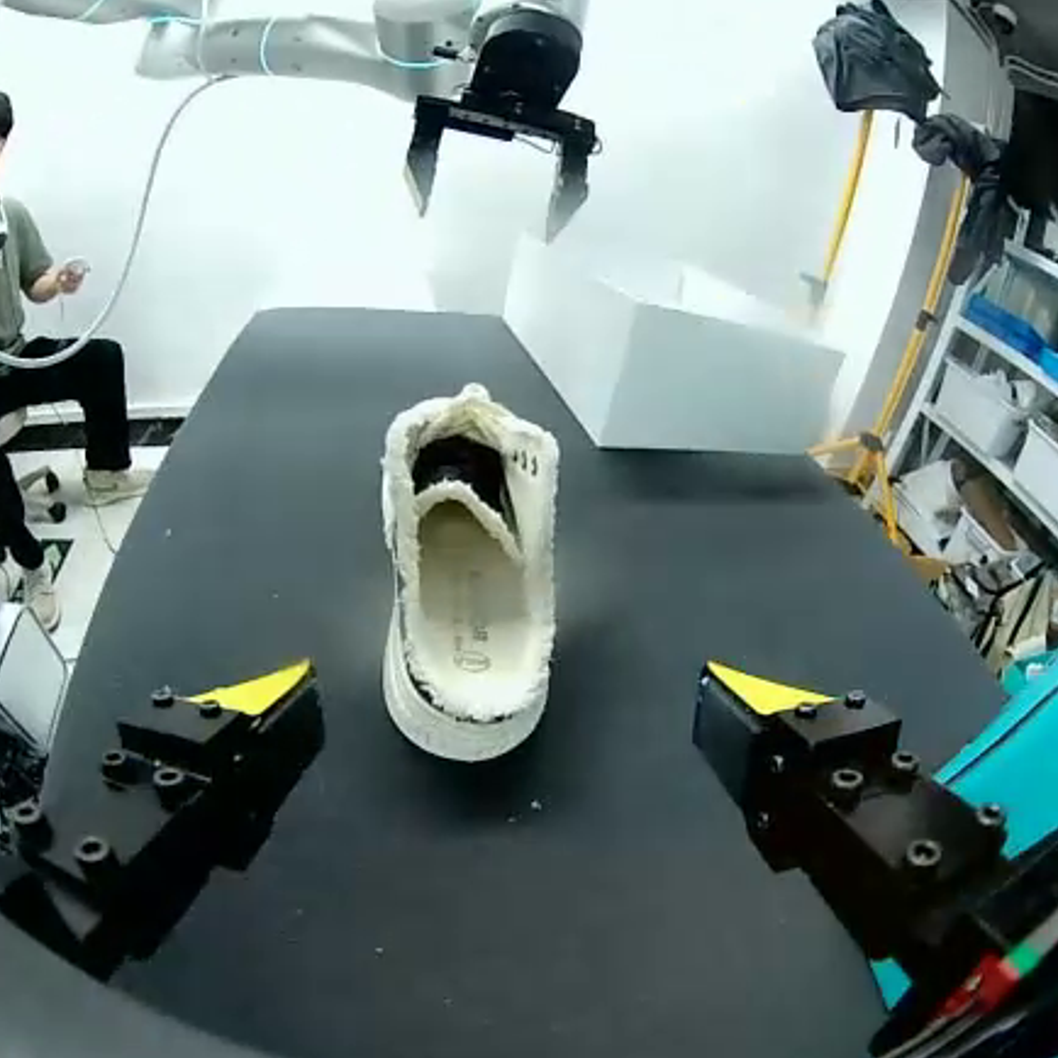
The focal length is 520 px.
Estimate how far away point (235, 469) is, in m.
0.352
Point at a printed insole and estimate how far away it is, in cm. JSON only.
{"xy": [471, 644], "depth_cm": 24.0}
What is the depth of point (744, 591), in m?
0.341
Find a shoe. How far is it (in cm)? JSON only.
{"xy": [444, 603], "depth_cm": 25.8}
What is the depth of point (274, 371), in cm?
49.5
